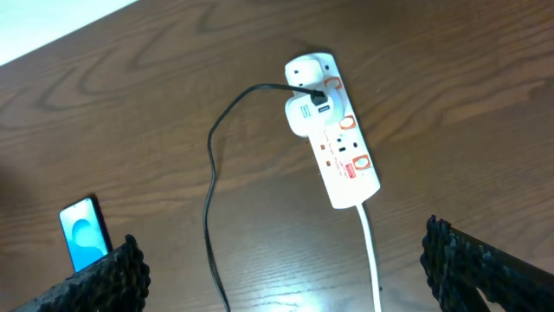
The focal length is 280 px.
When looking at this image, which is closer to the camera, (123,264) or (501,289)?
(501,289)

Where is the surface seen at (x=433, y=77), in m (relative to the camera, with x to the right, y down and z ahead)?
(0.209, -0.101, 0.367)

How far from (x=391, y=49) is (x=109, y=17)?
0.464 metres

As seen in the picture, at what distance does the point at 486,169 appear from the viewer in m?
0.341

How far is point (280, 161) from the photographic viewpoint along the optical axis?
0.399 meters

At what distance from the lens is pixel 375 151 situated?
14.74 inches

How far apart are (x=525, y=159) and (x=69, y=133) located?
673 mm

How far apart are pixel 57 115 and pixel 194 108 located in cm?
26.5

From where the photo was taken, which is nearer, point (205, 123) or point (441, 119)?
point (441, 119)

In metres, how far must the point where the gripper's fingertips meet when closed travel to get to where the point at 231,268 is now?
0.341

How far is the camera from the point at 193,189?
0.425 m

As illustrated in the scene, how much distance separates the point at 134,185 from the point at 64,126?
0.580 feet

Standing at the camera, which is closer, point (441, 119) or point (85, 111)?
point (441, 119)

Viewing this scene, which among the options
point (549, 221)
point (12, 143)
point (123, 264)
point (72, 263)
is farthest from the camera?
point (12, 143)

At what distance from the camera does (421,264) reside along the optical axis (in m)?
0.087

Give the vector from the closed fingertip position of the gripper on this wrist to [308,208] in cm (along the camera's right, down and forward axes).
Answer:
(4.7, 3.9, 29.1)

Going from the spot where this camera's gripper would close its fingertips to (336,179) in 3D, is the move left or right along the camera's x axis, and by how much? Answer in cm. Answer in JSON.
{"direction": "right", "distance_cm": 7.9}

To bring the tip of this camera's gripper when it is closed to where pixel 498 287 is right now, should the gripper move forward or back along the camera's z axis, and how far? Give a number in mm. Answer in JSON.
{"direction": "back", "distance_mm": 32}

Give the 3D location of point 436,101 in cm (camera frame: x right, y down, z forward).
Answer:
(21.2, -6.9, 36.5)

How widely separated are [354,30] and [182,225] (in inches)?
14.89

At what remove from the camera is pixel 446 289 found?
0.248 feet

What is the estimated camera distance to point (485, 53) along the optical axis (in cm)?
35.6

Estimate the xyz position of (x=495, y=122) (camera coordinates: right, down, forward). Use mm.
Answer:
(272, -39, 342)

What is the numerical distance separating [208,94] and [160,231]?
224mm

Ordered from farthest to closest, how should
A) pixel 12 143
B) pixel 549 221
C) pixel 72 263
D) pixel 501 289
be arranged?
pixel 12 143, pixel 72 263, pixel 549 221, pixel 501 289

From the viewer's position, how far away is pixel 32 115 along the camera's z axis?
1.649 ft

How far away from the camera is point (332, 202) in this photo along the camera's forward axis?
36.2 cm
